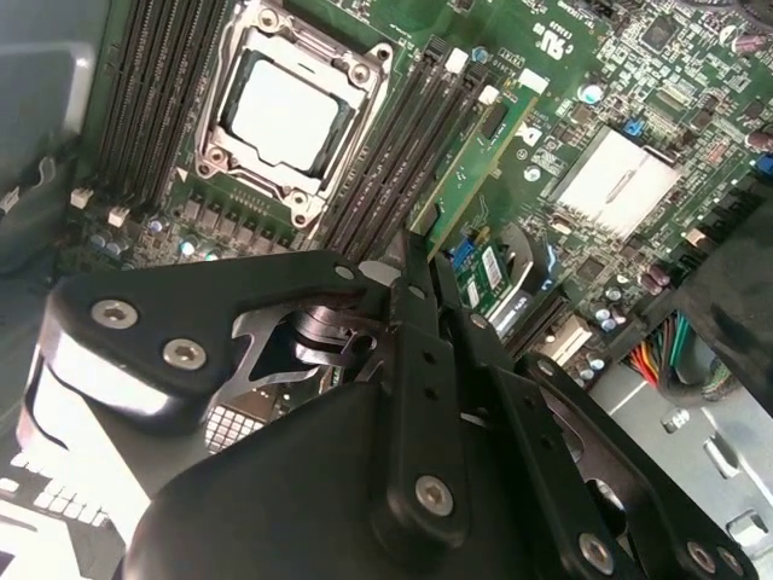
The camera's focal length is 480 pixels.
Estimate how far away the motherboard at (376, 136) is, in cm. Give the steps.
Physical size ≈ 32.5 cm
Endpoints: (95, 77), (734, 212)
Size in pixels = √((734 − 95)² + (212 − 77)²) = 653 px
Distance = focal length × physical size ÷ size in pixels = 480 × 32.5 ÷ 653 = 23.9 cm
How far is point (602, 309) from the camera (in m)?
0.271
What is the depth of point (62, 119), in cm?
23.5
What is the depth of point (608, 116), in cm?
22.7
